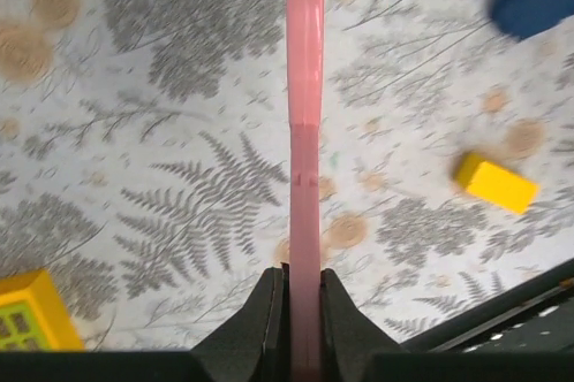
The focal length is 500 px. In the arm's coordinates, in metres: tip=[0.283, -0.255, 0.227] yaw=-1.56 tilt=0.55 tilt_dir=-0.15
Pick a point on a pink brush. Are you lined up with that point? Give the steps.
Pink brush: pixel (308, 303)
Going straight down, the gripper lands at: (280, 140)
Offset right in the image ≈ -0.001 m
Offset up in the image ≈ 0.005 m, after correcting for the viewing angle (in raw pixels, the point is below the landing spot)
Image right, in the arm's axes = (cos(yaw), sin(yaw)) = (cos(-1.56), sin(-1.56)) = (0.011, -1.000)
Image up, in the arm's axes = (-sin(yaw), cos(yaw)) = (1.000, 0.011)
Move = offset right × image right + offset up × image up = -0.001 × (0.011, -1.000) + 0.005 × (1.000, 0.011) = (0.005, 0.001) m
New position = tip + move = (0.283, -0.255) + (0.005, 0.001) = (0.288, -0.254) m
Distance to move = √(0.005² + 0.001²) = 0.005 m
Lined up (within 0.02 m)? 0.005 < 0.02, so yes
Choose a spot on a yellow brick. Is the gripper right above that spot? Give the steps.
Yellow brick: pixel (488, 182)
Going straight down, the gripper lands at: (280, 140)
Offset right in the image ≈ 0.145 m
Offset up in the image ≈ -0.028 m
Image right, in the arm's axes = (cos(yaw), sin(yaw)) = (cos(-1.56), sin(-1.56)) = (0.011, -1.000)
Image up, in the arm's axes = (-sin(yaw), cos(yaw)) = (1.000, 0.011)
Move = offset right × image right + offset up × image up = 0.145 × (0.011, -1.000) + (-0.028) × (1.000, 0.011) = (-0.026, -0.145) m
New position = tip + move = (0.283, -0.255) + (-0.026, -0.145) = (0.257, -0.400) m
Distance to move = √((-0.026)² + (-0.145)²) = 0.147 m
Lined up (within 0.02 m)? 0.147 ≥ 0.02, so no
